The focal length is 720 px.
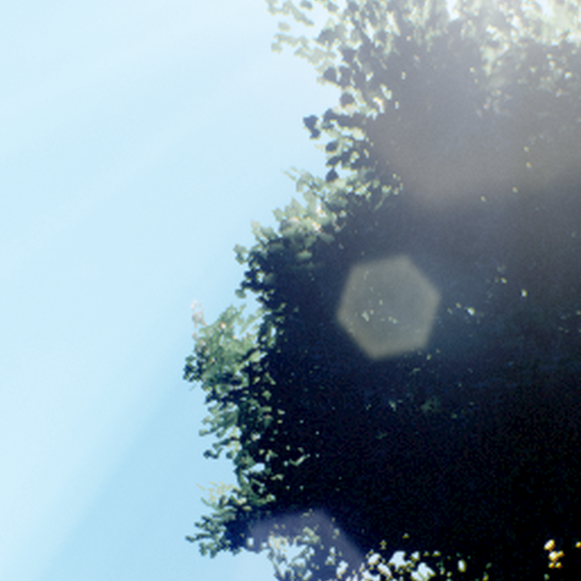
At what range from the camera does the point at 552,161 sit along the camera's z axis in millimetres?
18432

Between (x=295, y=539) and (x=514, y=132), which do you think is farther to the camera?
(x=295, y=539)

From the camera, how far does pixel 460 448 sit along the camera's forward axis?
2065 centimetres

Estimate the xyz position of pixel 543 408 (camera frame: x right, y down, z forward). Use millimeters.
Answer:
(7803, 3590, 21426)

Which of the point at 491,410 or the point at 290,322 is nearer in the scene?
the point at 491,410

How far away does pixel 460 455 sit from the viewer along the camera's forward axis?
72.2 feet

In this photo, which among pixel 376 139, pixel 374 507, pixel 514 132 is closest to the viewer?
pixel 376 139

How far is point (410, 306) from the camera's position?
67.7ft

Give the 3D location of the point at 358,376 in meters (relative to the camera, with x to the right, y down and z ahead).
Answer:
(2.38, 3.01, 24.84)

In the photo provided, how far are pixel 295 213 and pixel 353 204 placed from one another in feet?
20.7

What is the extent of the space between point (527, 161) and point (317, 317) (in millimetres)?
9548

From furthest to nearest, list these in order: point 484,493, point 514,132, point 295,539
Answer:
point 295,539 > point 484,493 > point 514,132

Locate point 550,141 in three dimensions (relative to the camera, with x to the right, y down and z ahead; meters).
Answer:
(6.62, -3.68, 18.77)

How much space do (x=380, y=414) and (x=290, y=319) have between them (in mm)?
5455

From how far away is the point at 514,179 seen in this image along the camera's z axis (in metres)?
19.6

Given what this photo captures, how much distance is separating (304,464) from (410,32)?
57.3ft

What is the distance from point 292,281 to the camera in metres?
23.7

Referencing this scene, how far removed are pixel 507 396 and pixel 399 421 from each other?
3497mm

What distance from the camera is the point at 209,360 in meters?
30.9

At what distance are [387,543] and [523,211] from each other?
43.5 feet

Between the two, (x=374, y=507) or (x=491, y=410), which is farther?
(x=374, y=507)

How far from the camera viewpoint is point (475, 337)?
22412mm

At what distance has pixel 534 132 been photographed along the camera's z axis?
18524 mm
